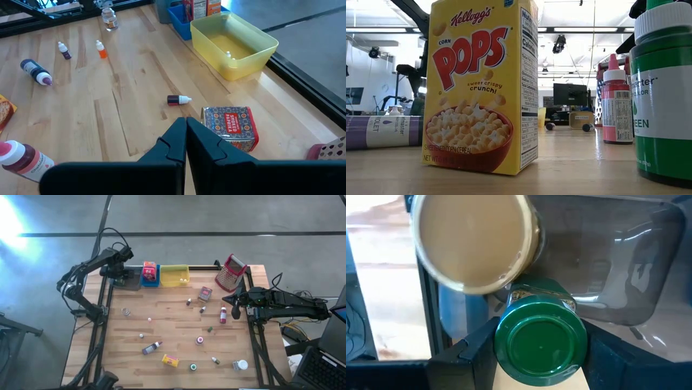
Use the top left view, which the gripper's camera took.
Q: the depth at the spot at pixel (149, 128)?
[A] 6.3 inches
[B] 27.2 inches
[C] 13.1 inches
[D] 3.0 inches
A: [C]
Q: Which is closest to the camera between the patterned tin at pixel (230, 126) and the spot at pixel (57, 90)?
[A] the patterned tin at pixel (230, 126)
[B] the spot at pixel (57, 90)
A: [A]
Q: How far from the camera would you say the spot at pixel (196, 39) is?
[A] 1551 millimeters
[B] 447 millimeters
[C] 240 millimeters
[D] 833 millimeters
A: [B]
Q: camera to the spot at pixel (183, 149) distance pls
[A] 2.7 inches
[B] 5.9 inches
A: [A]
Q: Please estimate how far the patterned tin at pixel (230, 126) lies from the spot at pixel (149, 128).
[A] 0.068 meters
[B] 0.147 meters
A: [B]
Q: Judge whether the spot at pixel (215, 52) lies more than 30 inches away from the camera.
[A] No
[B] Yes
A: [A]
